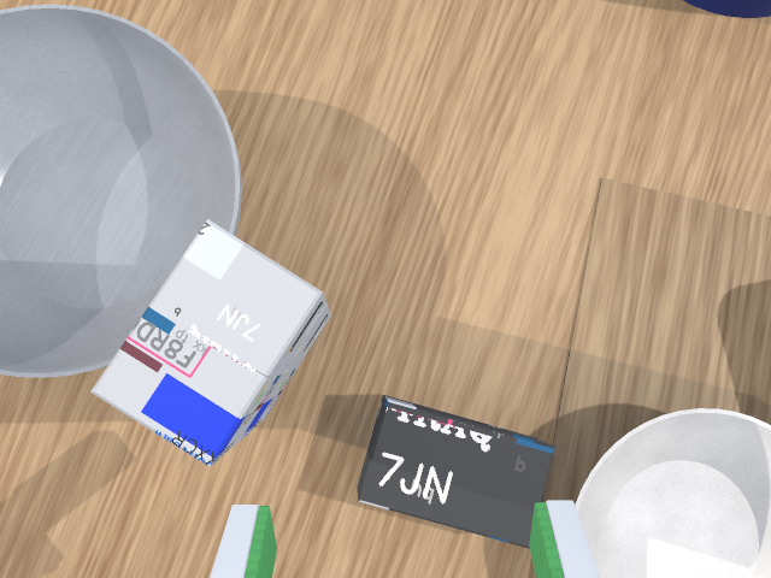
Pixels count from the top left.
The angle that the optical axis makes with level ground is 84 deg.
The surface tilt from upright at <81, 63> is 35 deg.
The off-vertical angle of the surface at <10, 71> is 30 deg.
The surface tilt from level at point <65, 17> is 85 deg.
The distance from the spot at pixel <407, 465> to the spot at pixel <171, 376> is 0.109 m.
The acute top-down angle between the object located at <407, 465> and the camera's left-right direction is 16 deg.
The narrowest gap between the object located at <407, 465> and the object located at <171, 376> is 0.034 m.
